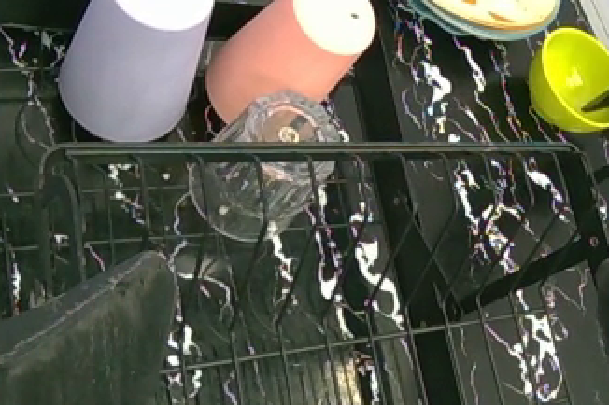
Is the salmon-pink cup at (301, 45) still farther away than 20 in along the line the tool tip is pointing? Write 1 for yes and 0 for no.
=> 0
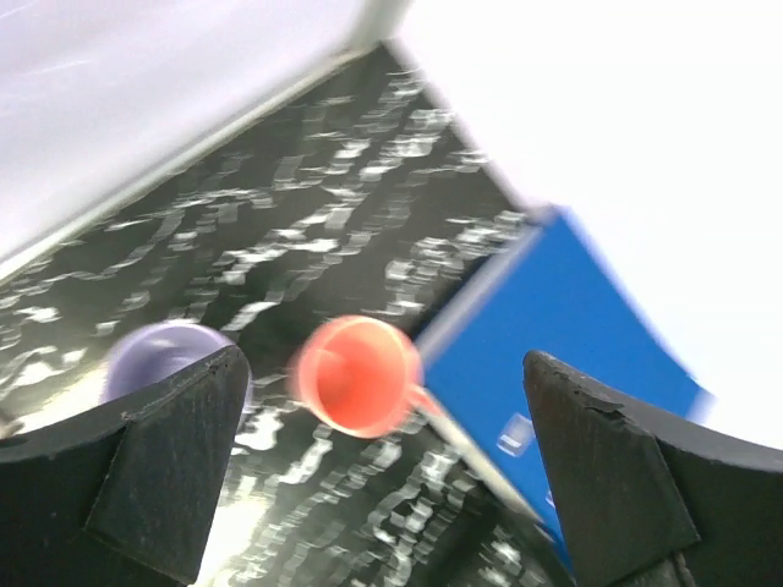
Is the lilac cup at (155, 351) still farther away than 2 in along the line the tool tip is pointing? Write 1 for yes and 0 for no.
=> 1
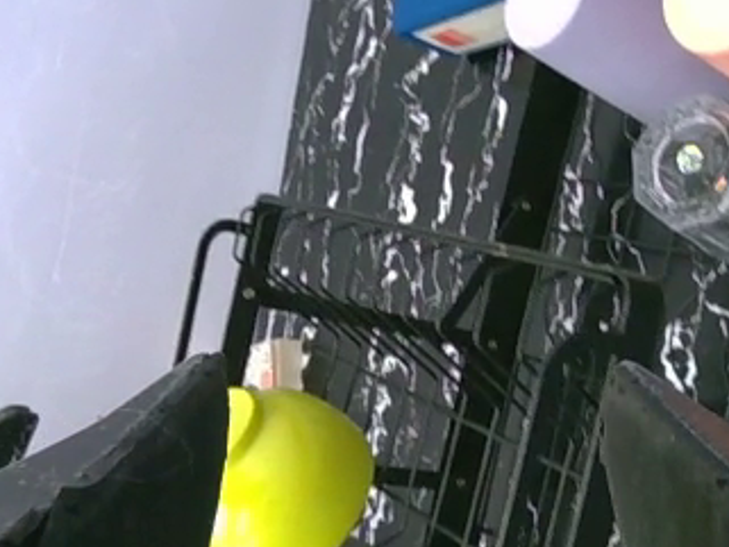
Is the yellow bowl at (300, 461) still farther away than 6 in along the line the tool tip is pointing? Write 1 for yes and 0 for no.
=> 0
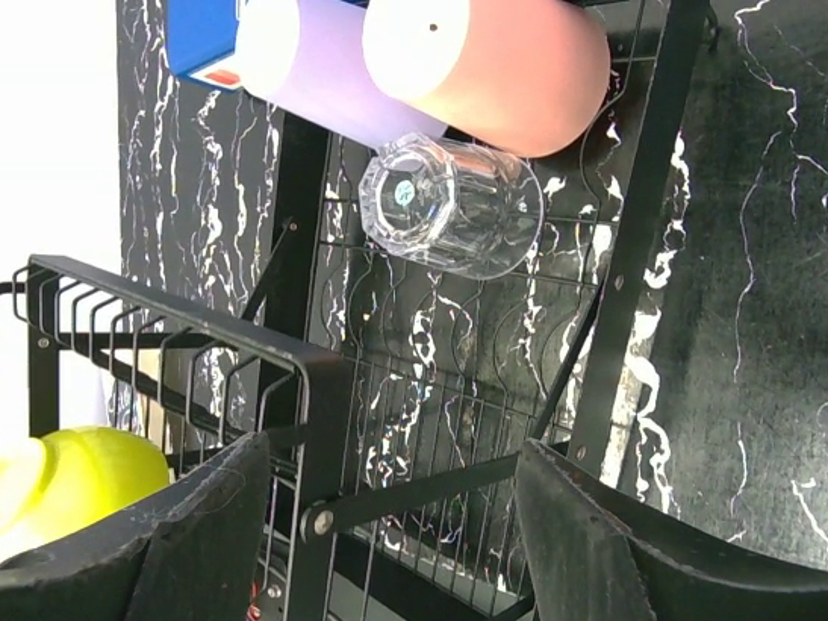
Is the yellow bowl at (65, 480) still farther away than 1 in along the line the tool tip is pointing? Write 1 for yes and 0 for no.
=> 1
